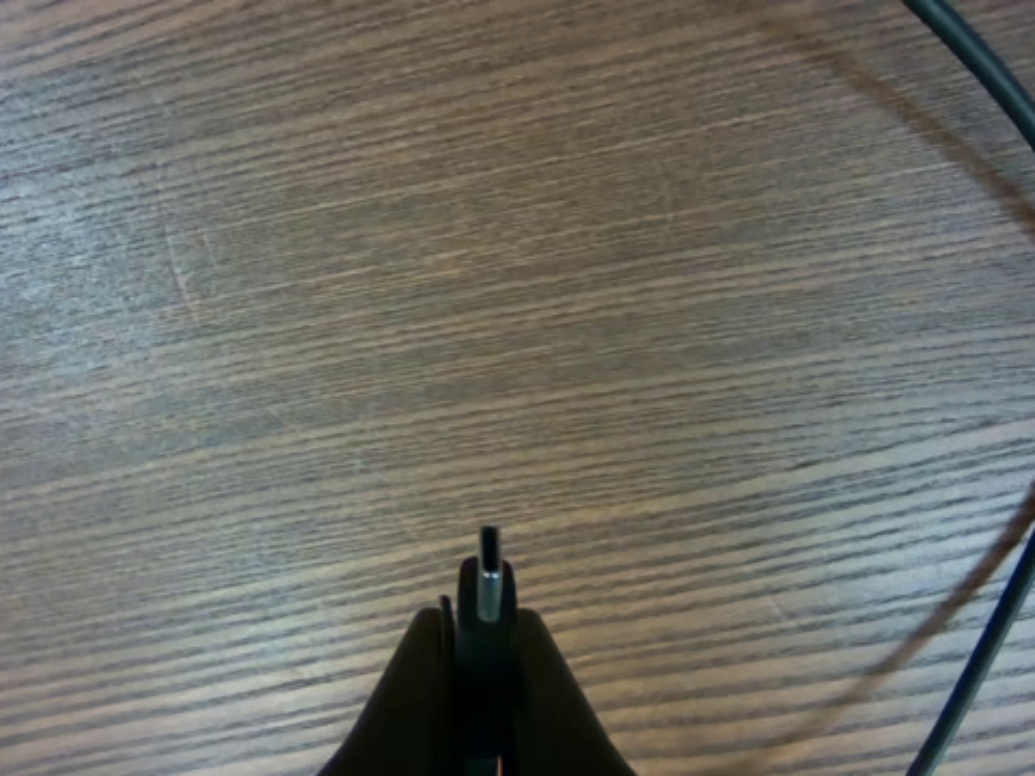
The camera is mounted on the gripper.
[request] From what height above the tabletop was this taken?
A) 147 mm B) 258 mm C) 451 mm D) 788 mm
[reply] A
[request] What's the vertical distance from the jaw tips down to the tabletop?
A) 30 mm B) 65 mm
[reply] B
